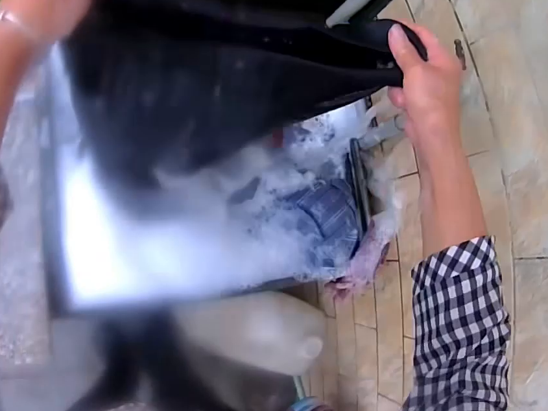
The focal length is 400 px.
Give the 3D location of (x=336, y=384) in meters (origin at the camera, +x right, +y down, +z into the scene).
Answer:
(0.180, 0.444, 0.938)

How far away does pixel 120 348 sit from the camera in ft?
3.563

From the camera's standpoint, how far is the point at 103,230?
563 mm

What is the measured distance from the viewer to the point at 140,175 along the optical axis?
58.6cm

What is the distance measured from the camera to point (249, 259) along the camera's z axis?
631 millimetres

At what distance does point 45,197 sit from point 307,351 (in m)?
0.686

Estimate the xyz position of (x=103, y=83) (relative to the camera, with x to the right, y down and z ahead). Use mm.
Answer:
(-171, -128, 372)

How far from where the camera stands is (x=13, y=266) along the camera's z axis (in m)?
0.486

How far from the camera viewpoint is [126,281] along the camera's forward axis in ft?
1.837

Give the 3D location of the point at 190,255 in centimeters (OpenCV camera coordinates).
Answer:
(-12.6, 7.6, 59.8)

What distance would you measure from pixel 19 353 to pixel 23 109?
0.425m

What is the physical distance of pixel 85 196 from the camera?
1.852 ft

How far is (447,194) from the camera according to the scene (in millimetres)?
337

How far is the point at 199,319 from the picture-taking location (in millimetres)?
984
